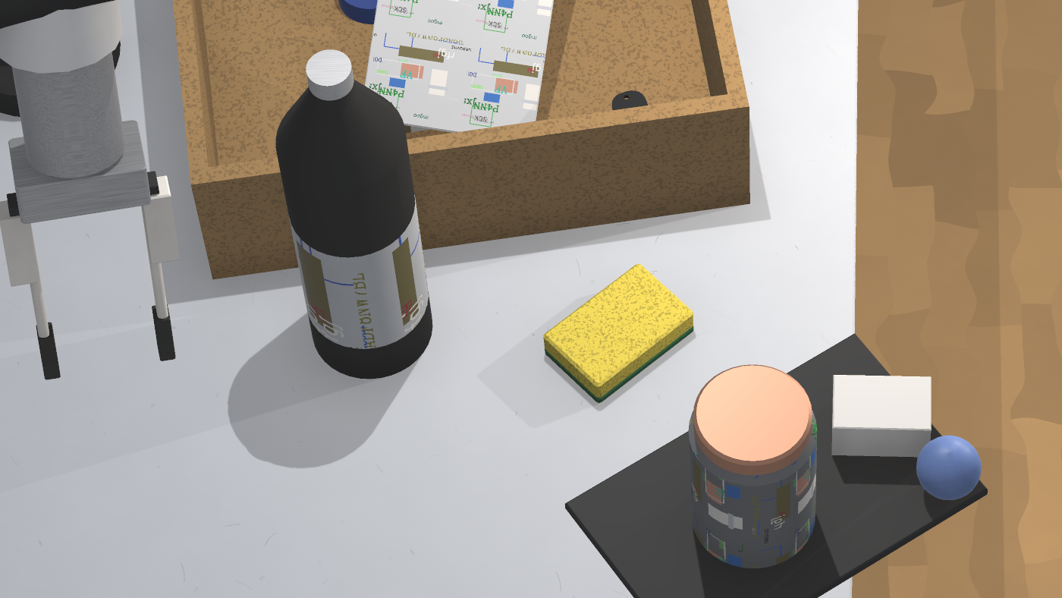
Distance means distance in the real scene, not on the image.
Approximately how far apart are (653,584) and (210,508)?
1.475 ft

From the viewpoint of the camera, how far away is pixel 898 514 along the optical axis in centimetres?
222.3

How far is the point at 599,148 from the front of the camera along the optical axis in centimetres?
257.6

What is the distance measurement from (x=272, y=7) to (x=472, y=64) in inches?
8.63

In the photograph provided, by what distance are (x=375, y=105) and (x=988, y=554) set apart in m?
1.196

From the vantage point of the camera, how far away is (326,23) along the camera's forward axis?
9.089ft

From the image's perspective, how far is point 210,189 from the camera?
2.555m

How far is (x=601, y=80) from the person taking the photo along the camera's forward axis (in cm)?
272.5

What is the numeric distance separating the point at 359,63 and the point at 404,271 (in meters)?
0.294

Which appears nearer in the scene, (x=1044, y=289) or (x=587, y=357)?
(x=587, y=357)

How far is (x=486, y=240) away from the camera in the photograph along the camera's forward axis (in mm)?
2652

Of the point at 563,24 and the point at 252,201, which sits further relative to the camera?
the point at 563,24

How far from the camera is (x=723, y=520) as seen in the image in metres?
2.163

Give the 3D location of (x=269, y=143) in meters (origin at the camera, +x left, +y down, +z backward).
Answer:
(0.197, -0.117, -2.709)

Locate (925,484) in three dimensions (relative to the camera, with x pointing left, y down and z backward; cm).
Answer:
(-24.2, 11.4, -220.9)

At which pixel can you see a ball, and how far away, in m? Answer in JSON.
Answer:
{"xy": [948, 467], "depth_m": 2.197}

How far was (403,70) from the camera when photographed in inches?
103.66

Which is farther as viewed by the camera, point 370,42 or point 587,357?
point 370,42

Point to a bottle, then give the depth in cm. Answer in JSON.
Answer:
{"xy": [354, 222], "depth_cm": 242.9}
